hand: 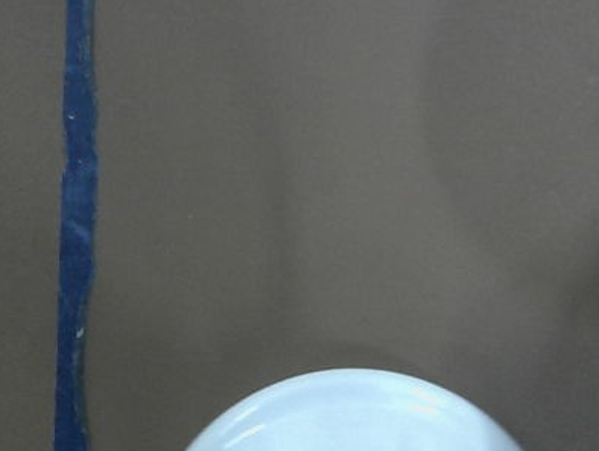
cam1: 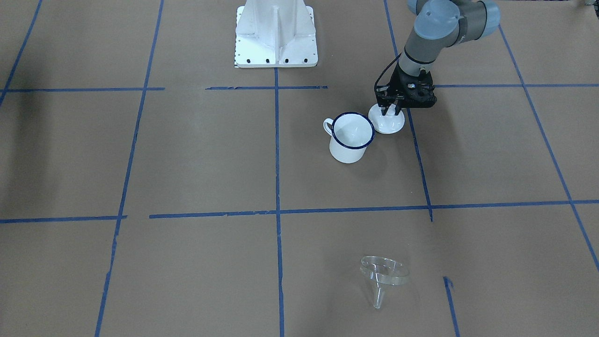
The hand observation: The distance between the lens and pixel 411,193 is 19 centimetres.
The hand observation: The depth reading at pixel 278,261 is 19 centimetres.
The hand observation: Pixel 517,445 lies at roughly 19 centimetres from the camera.
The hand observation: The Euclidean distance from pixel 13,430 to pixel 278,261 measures 8 centimetres.
